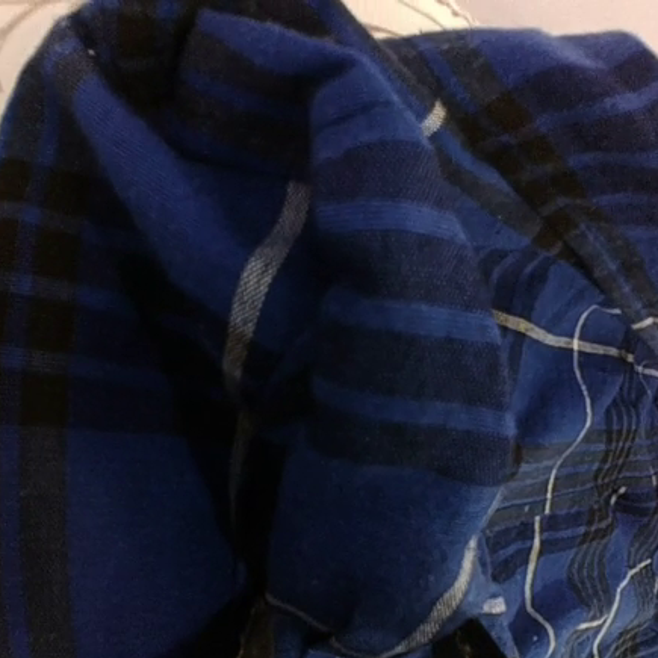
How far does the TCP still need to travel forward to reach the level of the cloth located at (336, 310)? 0.009 metres
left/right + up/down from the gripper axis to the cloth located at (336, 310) 0.002 metres to the left, then 0.060 metres up
